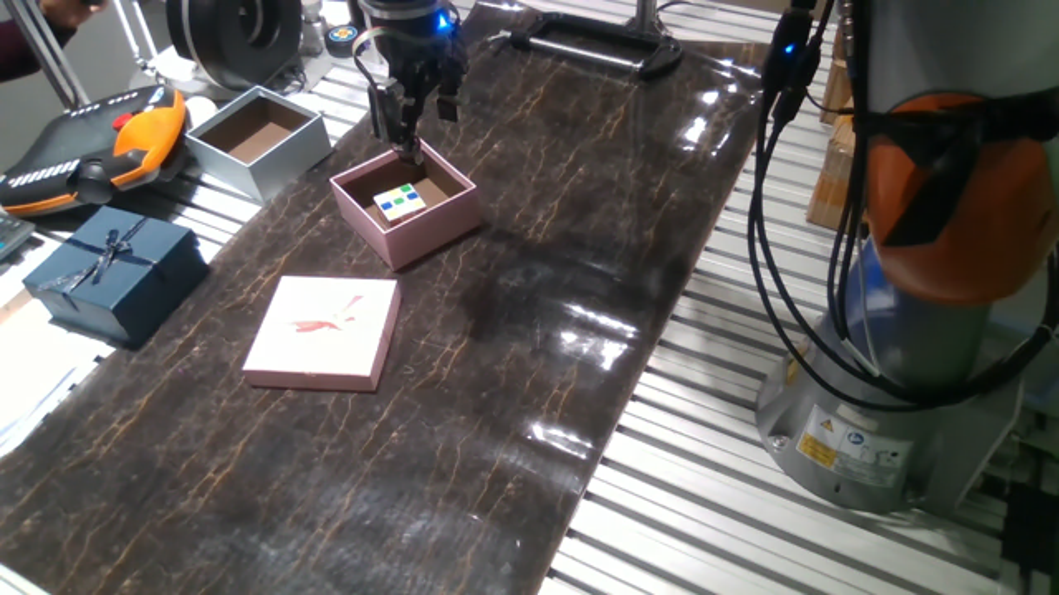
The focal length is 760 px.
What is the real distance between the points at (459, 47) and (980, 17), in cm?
51.4
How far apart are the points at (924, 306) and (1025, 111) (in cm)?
13.5
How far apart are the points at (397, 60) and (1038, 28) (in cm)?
51.5
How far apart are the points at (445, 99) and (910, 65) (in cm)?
50.9
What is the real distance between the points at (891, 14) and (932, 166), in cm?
9.7
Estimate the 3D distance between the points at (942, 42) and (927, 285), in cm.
15.3
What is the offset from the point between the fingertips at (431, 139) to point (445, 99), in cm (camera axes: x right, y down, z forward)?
1.6, -4.5, 0.6
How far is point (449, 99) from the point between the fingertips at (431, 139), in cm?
4.9
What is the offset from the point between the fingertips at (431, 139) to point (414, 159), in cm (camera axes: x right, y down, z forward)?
-1.2, 2.9, -3.9
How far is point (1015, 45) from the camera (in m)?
0.436
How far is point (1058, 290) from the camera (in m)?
0.511
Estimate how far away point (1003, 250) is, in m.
0.473
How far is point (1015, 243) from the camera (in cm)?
47.1
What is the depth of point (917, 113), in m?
0.470
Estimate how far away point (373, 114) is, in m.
0.748
